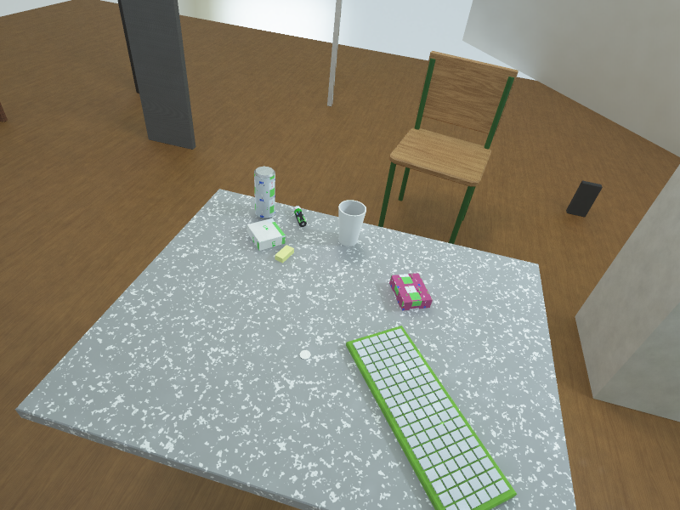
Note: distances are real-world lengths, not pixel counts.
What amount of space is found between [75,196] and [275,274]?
1.863 meters

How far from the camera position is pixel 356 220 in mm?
1049

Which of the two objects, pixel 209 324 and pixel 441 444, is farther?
pixel 209 324

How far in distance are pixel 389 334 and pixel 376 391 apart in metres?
0.136

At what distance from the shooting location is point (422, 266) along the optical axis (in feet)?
3.545

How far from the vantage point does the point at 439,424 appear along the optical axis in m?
0.745

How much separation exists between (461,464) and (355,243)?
1.910ft

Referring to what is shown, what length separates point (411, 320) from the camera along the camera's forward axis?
0.939 meters

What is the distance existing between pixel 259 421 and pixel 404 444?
0.805 ft

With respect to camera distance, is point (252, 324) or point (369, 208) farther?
point (369, 208)

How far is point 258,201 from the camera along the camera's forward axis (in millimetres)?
1127

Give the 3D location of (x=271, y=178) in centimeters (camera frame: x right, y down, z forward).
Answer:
(-17.3, -19.2, 108.8)

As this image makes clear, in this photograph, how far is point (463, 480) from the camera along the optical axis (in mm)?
674

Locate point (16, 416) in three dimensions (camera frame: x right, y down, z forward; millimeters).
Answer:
(-1052, 524, 1401)

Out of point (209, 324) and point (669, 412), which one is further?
point (669, 412)

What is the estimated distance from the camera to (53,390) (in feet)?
2.410

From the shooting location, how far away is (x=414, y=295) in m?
0.961
